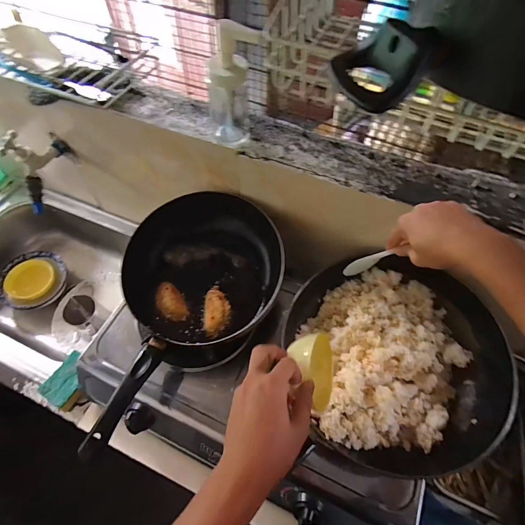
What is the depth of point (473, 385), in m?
0.468
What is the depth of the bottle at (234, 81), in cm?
48.2
